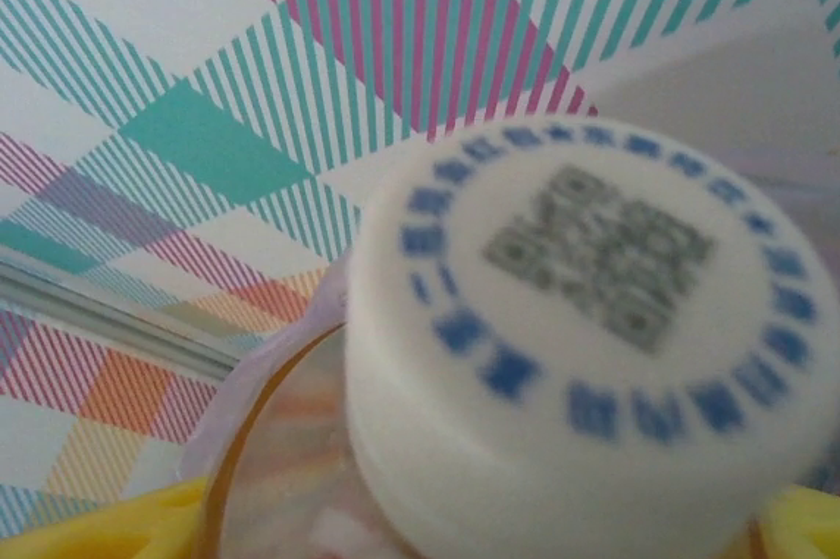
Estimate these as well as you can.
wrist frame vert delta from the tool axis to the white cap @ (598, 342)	4.3 centimetres up
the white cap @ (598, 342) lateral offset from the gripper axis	1.1 centimetres to the right
